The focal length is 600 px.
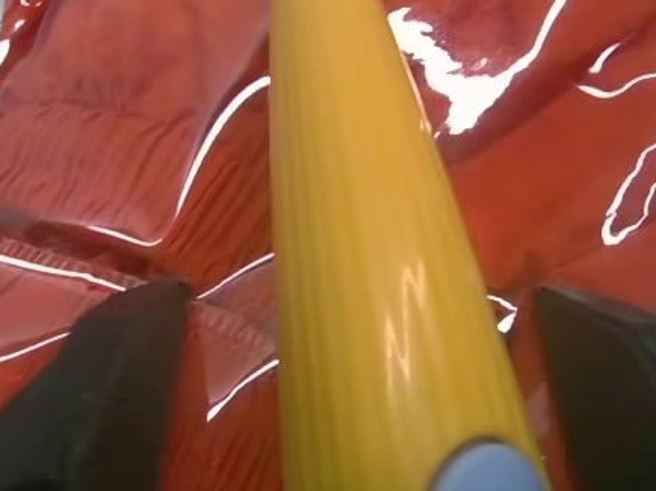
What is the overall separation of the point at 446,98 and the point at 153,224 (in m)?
0.060

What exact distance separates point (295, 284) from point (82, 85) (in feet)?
0.225

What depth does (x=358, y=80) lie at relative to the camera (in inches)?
3.73

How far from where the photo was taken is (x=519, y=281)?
10.2 centimetres

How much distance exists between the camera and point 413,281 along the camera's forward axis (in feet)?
0.252

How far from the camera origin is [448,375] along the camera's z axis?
2.74 inches

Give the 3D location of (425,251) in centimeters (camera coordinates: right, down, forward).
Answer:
(1.3, 0.1, 8.0)

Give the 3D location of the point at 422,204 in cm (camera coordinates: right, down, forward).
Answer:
(1.3, -0.6, 8.4)

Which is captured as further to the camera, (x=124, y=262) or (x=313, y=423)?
(x=124, y=262)

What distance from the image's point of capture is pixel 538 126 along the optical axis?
0.113 metres

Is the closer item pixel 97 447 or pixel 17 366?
pixel 97 447

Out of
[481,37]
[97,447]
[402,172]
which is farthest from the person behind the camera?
[481,37]

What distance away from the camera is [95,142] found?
11.3 centimetres

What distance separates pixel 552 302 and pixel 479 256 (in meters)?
0.015

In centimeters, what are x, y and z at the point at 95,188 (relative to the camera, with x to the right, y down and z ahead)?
(-4.3, -1.1, 10.9)

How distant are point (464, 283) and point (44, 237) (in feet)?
0.241

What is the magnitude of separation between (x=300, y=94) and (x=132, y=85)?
0.135 feet

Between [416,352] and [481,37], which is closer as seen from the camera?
[416,352]

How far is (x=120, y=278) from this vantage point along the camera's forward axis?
0.345 feet

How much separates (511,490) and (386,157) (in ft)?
0.154

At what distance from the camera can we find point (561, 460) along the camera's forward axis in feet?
0.282

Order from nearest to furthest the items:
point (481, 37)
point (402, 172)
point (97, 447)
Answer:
1. point (97, 447)
2. point (402, 172)
3. point (481, 37)

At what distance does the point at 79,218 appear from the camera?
0.350 feet
